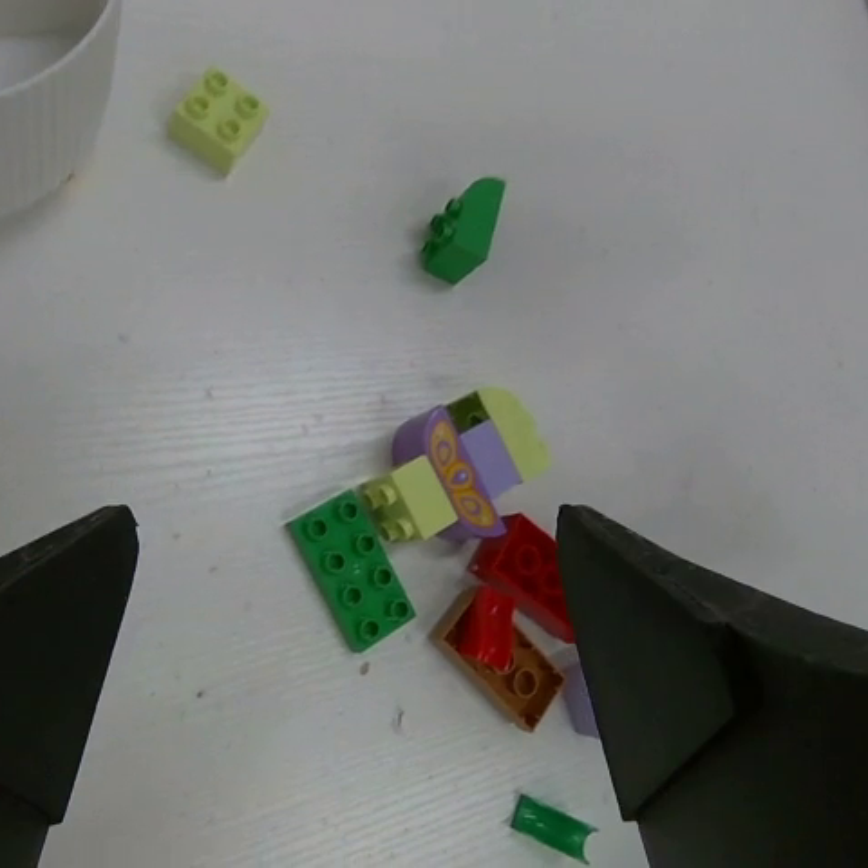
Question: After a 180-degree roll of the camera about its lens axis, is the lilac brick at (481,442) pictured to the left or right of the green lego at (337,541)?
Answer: left

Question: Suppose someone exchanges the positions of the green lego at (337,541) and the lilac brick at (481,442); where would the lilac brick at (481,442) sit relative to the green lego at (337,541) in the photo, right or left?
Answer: left

